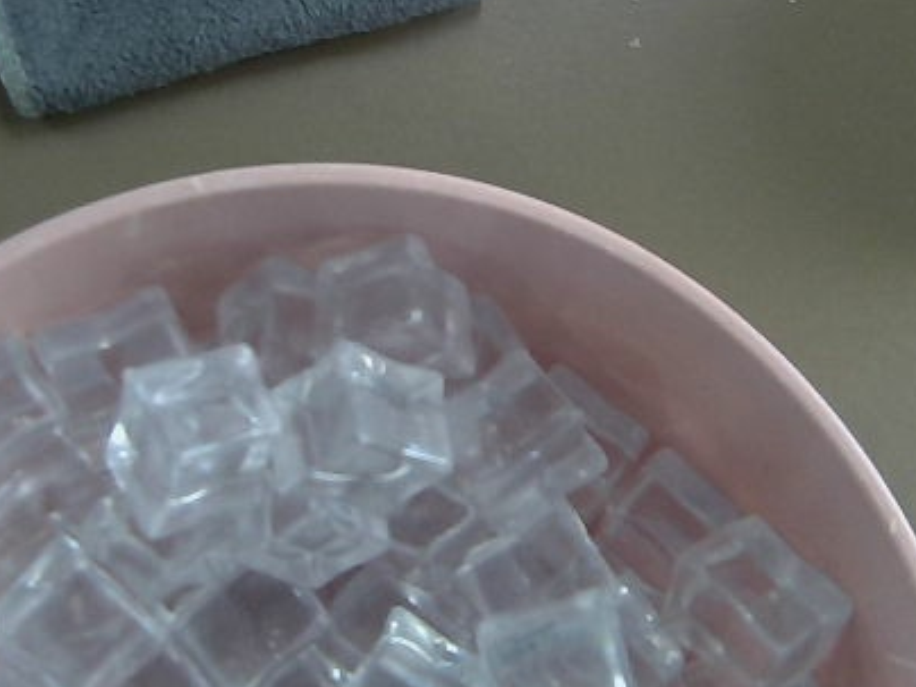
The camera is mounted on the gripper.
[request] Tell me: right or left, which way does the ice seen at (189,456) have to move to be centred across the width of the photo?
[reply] Right
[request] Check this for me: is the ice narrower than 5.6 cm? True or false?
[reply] True
